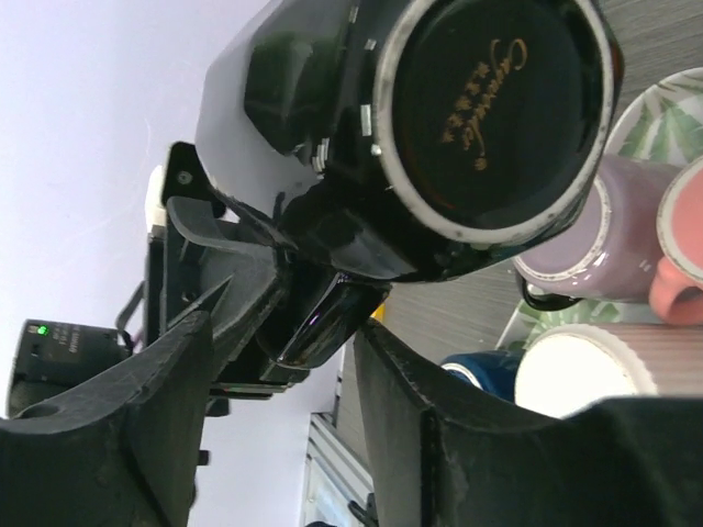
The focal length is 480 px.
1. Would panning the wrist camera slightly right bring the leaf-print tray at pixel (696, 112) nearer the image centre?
yes
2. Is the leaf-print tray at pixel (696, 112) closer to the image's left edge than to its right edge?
no
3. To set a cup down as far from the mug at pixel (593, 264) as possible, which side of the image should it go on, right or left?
left
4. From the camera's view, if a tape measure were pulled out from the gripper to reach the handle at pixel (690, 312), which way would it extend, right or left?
right
